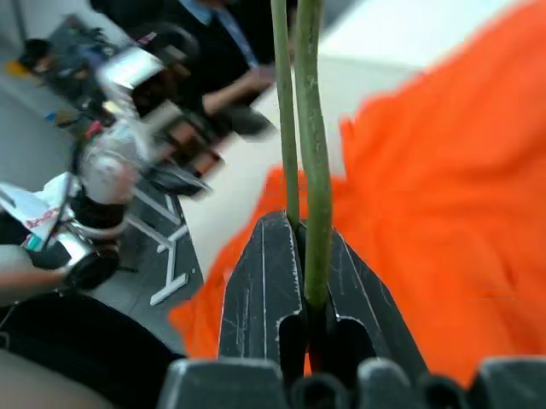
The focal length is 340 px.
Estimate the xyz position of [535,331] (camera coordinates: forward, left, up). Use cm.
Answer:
(17.6, -14.1, -6.8)

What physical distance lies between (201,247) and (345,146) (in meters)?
0.241

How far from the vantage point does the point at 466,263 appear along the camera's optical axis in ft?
0.727

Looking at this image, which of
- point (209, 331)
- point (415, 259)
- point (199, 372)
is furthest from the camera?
point (209, 331)

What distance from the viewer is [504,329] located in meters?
0.184

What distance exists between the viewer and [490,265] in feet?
0.690

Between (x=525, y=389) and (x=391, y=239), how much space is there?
0.242m

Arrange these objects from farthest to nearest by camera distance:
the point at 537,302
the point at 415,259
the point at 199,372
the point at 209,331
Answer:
the point at 209,331
the point at 415,259
the point at 537,302
the point at 199,372

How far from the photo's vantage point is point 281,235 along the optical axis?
7.6cm

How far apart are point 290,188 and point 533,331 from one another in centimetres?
17.7

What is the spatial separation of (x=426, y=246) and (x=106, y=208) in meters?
0.328

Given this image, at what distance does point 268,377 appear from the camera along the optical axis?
4.7cm

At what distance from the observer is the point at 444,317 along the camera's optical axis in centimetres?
20.8

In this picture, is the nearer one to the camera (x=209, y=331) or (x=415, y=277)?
(x=415, y=277)

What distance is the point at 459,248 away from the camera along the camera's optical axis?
233 millimetres

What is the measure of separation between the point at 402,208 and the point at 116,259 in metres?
0.342

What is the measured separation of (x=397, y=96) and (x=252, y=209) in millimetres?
224

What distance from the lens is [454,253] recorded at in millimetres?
233

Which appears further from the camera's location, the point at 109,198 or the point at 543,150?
the point at 109,198

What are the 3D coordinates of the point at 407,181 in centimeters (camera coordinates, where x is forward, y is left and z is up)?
(30.5, -12.7, 2.0)

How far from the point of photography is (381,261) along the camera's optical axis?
0.271 metres

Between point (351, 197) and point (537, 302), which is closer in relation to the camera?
point (537, 302)

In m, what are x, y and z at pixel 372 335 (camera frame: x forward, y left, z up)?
(0.056, -0.017, -0.022)
